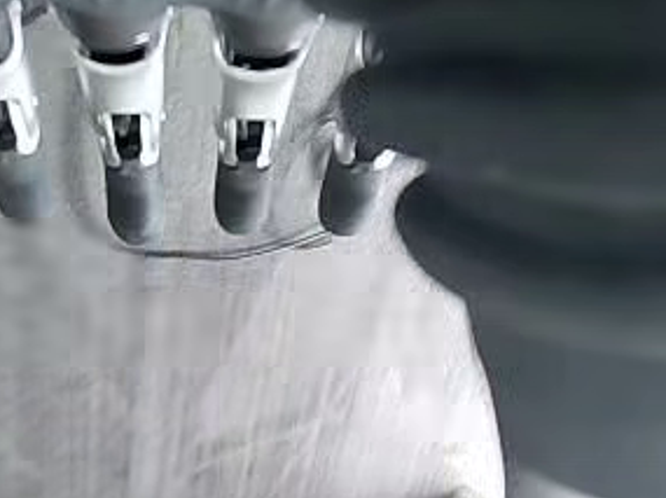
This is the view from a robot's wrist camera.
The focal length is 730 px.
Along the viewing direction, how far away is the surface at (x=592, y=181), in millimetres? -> Around 55 millimetres.
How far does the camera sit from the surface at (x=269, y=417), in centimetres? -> Somewhere near 118 centimetres.
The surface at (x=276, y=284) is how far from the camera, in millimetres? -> I'd estimate 1058 millimetres.
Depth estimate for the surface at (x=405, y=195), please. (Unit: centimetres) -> Approximately 7 centimetres.
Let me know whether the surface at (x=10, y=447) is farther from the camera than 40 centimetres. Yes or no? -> yes
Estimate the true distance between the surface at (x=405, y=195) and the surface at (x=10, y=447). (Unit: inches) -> Somewhere around 36 inches.
